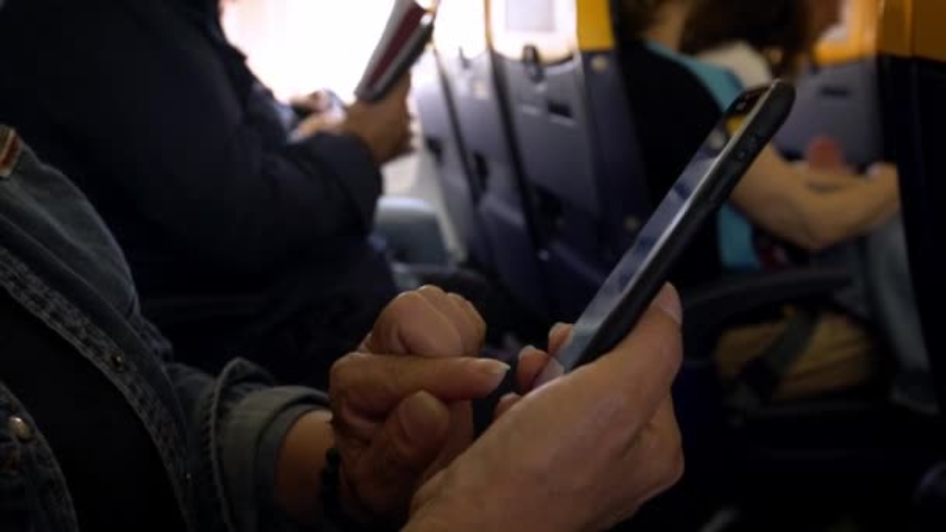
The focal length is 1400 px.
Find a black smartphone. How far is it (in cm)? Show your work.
Location: (666, 234)
Edges: (480, 433), (788, 84)
Span in pixels = √((788 - 480)² + (433 - 84)²) = 465 px
Physical span ≈ 14.5 cm
Distance = focal length × physical span / span in pixels = 1400 × 14.5 / 465 = 43.7 cm
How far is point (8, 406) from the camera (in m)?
0.496
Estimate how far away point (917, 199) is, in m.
0.554
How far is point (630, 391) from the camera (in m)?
0.431
